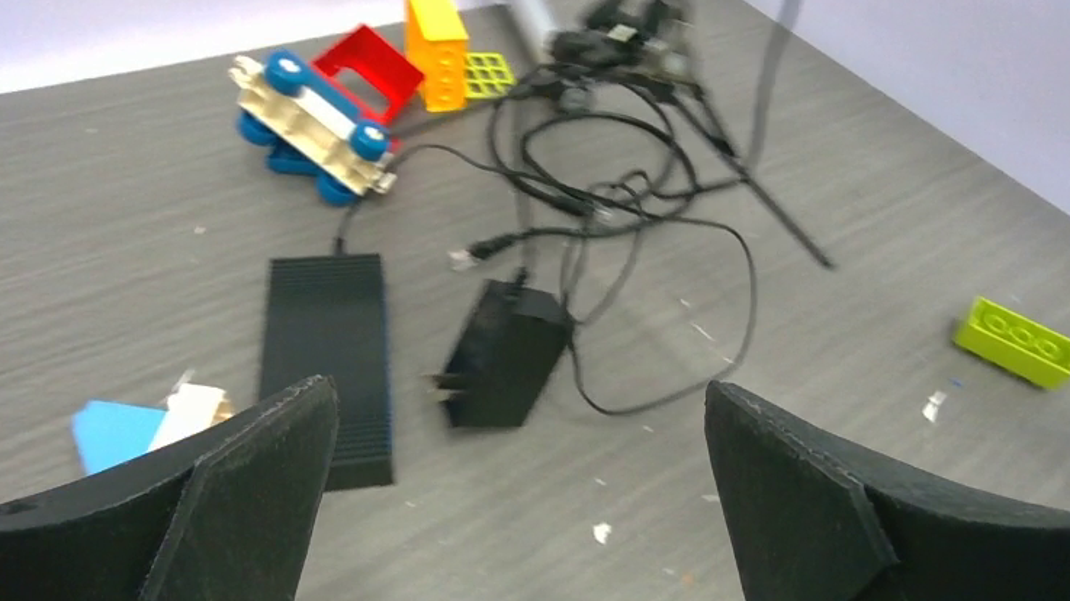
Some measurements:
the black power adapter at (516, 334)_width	5cm.
